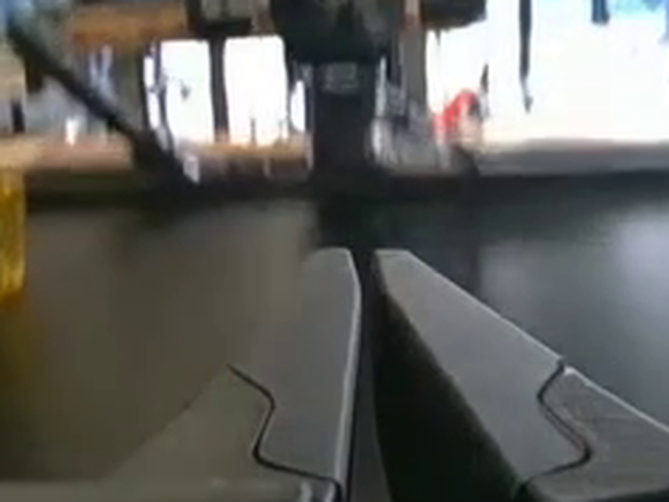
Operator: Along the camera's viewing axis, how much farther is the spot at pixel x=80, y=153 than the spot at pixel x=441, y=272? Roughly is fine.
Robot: 21cm.
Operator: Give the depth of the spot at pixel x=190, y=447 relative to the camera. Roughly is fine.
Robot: 6cm.
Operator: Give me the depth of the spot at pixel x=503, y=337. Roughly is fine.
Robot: 8cm.
